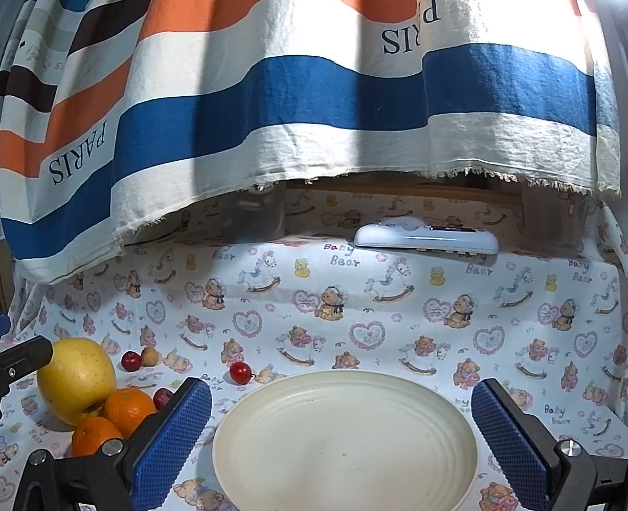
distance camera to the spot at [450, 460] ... 182 millimetres.
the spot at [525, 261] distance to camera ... 265 millimetres.
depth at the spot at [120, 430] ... 197 millimetres.
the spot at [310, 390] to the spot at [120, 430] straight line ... 183 millimetres.
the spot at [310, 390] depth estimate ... 279 millimetres.
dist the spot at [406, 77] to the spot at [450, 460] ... 373 millimetres.
